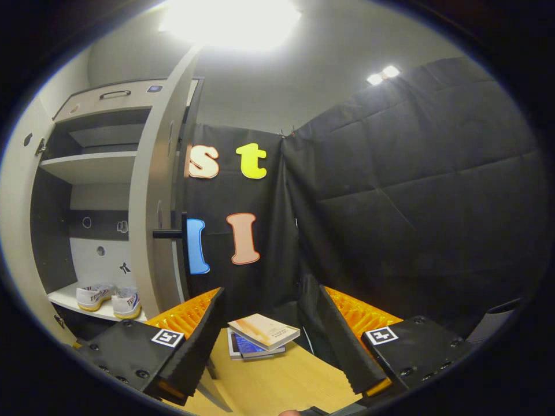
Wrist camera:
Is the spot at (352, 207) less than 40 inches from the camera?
Yep
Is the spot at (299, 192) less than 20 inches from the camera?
Nope
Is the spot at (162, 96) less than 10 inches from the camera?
Yep
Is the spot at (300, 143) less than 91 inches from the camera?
Yep
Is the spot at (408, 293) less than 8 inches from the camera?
Nope
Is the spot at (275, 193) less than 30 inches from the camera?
Nope
